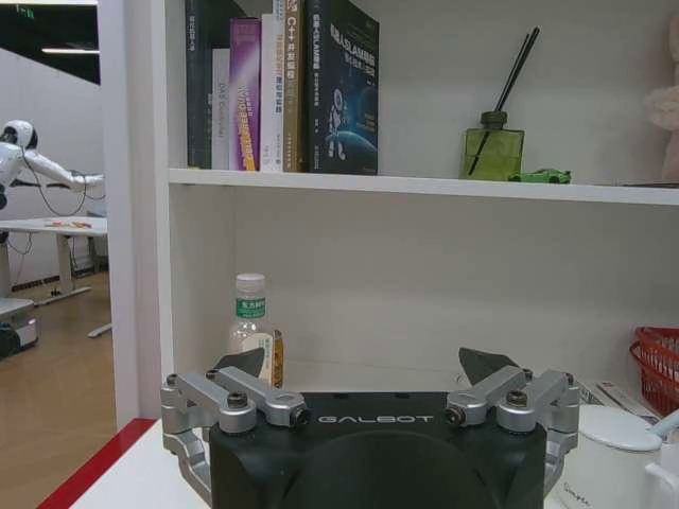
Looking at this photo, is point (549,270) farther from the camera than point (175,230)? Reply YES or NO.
YES
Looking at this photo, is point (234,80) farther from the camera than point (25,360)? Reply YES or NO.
NO
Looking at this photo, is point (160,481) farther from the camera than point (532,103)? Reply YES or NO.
NO
